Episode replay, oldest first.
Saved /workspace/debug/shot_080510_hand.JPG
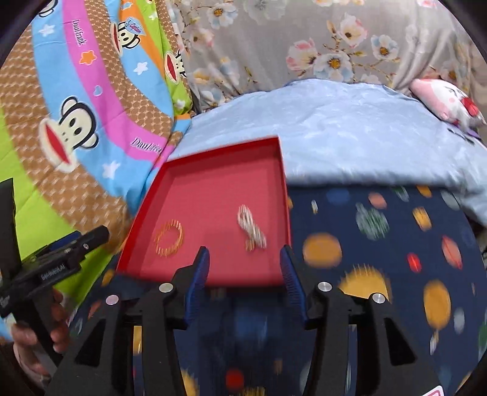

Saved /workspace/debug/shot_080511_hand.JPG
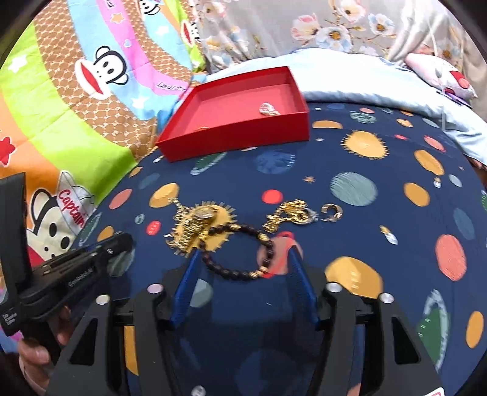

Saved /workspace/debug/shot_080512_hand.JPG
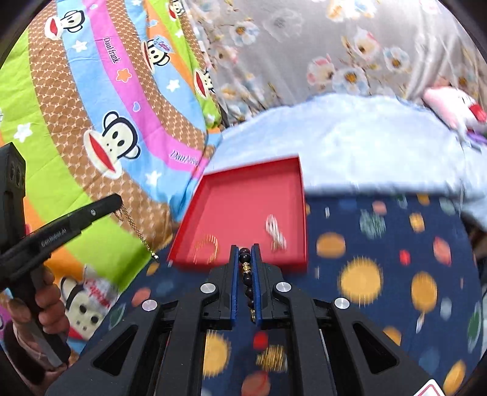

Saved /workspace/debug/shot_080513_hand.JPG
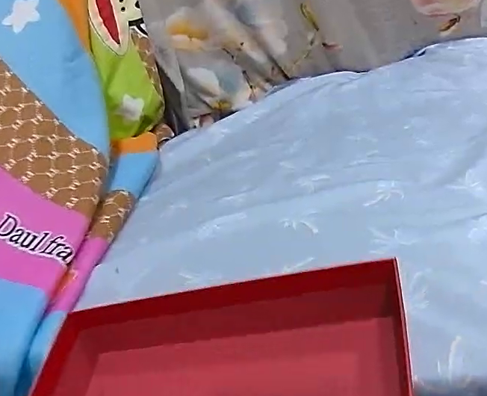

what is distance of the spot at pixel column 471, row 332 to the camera ~9.8 inches.
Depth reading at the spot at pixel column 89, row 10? ~31.7 inches.
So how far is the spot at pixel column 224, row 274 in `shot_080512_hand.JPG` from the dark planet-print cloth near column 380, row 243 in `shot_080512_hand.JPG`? ~11.0 inches.
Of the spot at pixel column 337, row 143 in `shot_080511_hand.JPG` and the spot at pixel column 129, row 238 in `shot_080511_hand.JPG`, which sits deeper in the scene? The spot at pixel column 337, row 143 in `shot_080511_hand.JPG`.
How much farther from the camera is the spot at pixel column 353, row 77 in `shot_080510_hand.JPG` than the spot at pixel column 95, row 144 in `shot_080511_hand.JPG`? 16.1 inches.
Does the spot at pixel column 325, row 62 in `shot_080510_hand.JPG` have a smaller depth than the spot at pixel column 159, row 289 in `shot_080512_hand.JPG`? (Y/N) N.
